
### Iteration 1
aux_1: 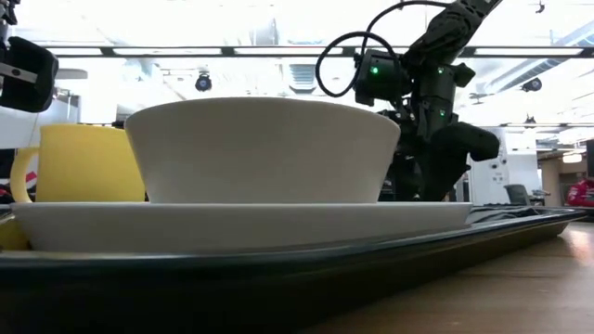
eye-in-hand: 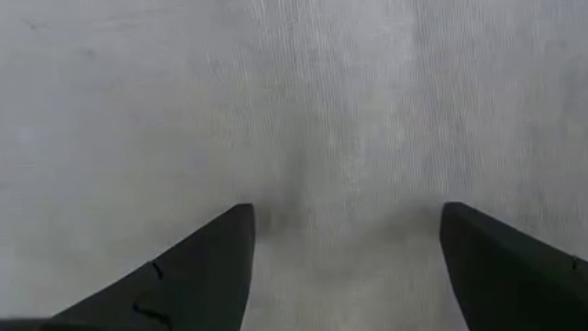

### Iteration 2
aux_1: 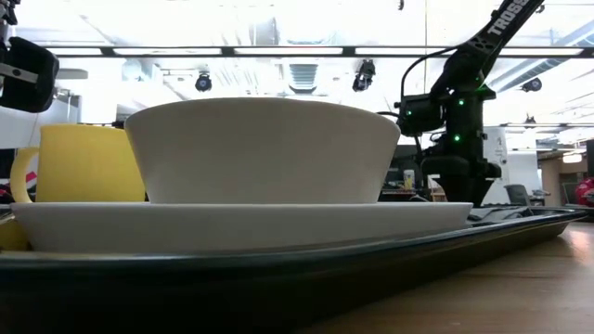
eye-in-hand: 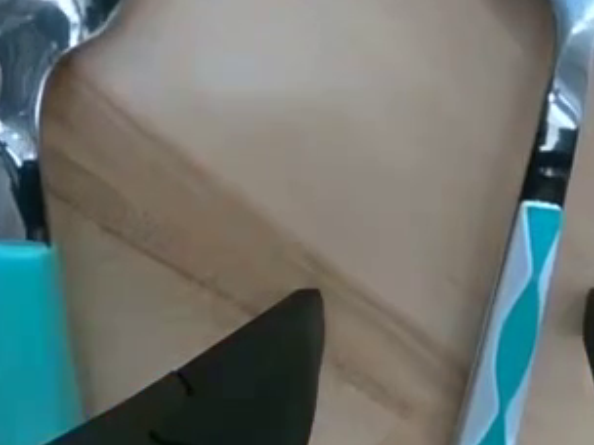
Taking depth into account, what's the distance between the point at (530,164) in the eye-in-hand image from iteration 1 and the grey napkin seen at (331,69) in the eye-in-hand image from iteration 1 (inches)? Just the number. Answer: 2.2
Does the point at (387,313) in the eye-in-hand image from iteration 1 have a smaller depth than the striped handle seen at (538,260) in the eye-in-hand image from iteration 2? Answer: Nope
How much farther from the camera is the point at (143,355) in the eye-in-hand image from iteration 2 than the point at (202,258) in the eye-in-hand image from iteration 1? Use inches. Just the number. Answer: 1.6
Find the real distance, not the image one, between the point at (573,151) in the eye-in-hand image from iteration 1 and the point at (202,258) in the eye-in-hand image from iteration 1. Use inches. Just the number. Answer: 3.7
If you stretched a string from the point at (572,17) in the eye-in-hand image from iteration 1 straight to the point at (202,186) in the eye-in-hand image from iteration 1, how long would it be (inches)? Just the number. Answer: 4.1
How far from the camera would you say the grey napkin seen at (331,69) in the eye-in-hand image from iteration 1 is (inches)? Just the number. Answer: 4.3
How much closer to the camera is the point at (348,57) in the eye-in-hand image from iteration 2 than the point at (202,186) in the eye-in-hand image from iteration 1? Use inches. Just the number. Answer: 0.9
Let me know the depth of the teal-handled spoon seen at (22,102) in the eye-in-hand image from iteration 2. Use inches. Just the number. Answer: 4.0
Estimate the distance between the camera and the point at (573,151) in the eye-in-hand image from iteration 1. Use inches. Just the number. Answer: 4.3
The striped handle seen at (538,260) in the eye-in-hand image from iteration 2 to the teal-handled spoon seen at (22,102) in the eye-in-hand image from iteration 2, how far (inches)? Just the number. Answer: 3.2
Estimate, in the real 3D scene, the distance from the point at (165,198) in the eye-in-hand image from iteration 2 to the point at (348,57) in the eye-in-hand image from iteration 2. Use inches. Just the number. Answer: 1.5
